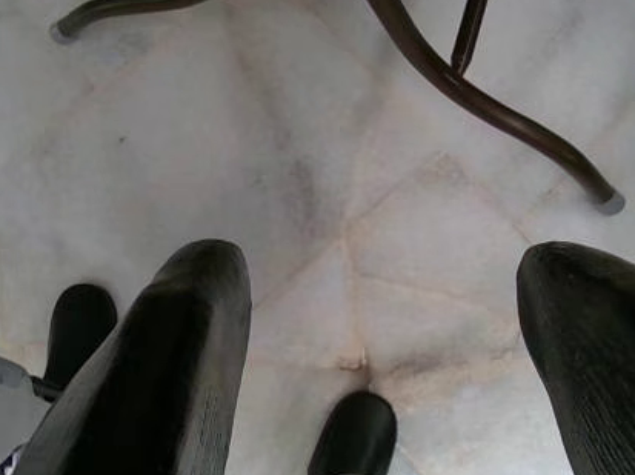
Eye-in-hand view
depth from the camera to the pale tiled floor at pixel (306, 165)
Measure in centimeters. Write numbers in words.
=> Sixty-eight centimetres
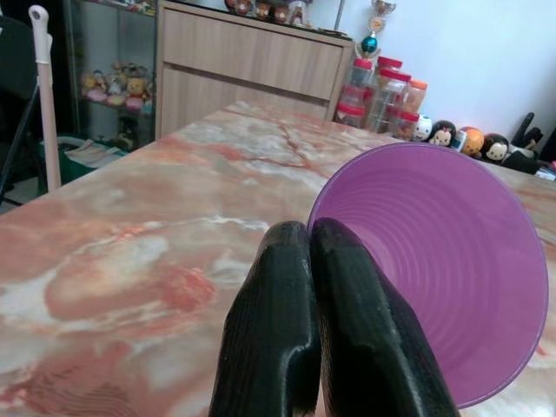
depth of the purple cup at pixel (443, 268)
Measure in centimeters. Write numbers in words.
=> Fourteen centimetres
